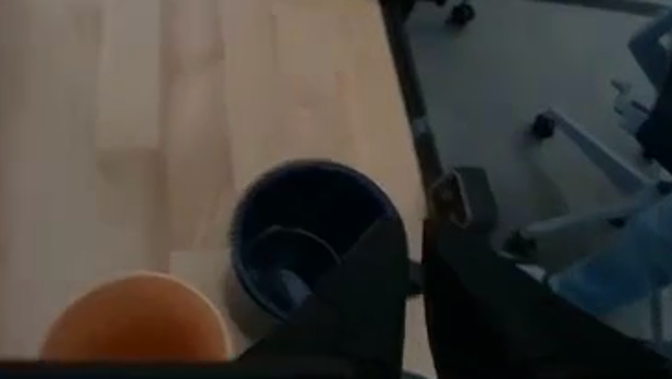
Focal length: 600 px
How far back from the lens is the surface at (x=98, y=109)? The surface at (x=98, y=109) sits about 42.9 cm away.
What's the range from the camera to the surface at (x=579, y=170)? Roughly 160.6 cm.
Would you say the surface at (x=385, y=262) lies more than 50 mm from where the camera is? Yes
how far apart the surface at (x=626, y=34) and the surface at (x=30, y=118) About 202.5 cm.
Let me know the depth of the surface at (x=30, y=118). Roughly 41.1 cm from the viewpoint.
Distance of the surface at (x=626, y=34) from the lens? Somewhere near 196.3 cm.
